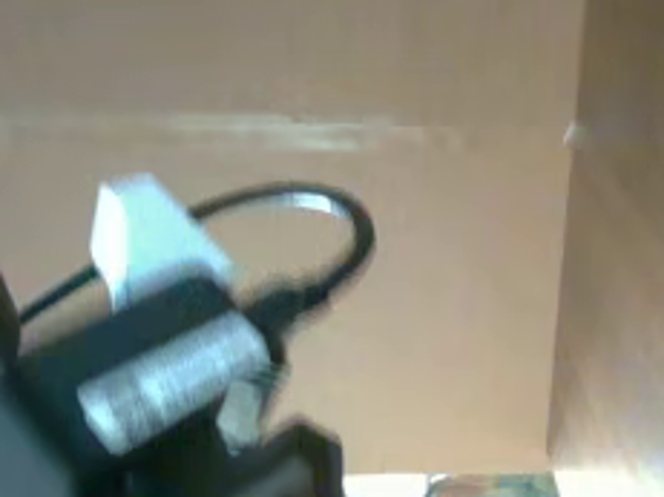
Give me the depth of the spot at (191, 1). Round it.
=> roughly 81cm
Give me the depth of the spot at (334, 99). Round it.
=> roughly 85cm
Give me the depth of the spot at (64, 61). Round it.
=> roughly 84cm
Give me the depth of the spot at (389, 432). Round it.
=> roughly 100cm
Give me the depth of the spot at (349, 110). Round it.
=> roughly 85cm
